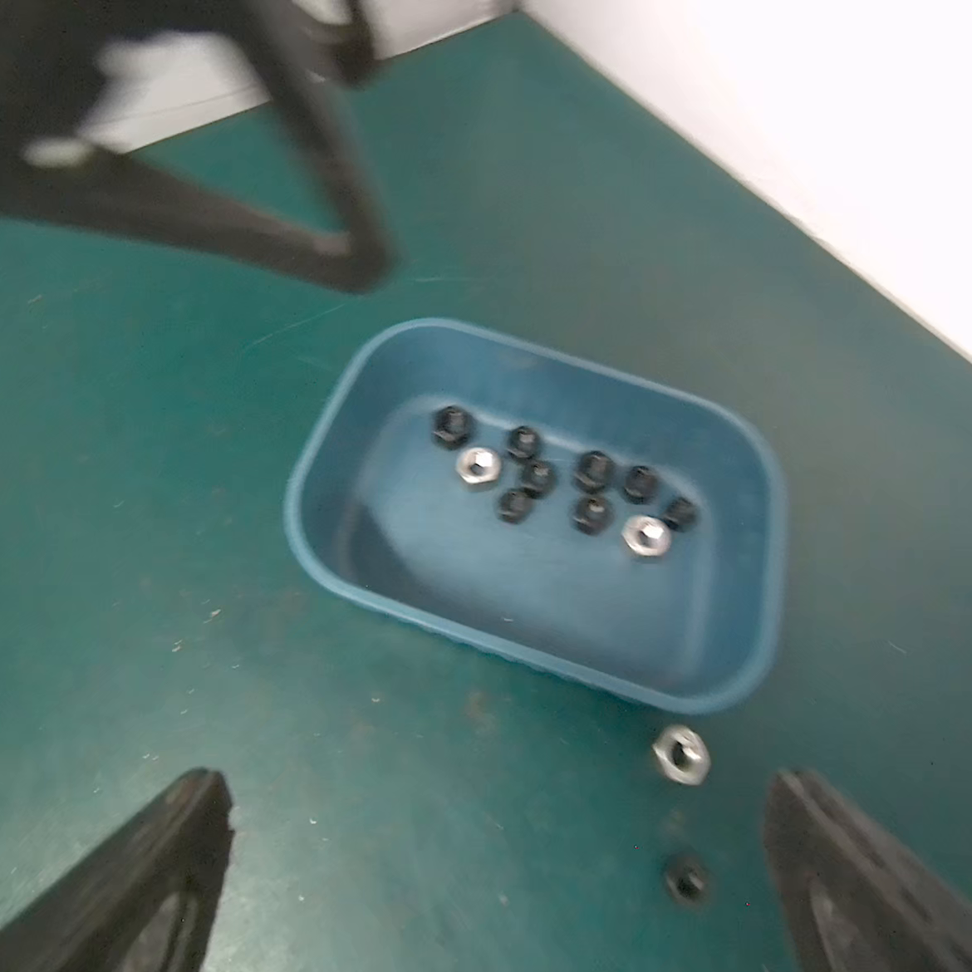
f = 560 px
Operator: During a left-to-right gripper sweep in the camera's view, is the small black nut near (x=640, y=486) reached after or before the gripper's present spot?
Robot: after
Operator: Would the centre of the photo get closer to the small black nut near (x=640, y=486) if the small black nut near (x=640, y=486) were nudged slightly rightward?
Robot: no
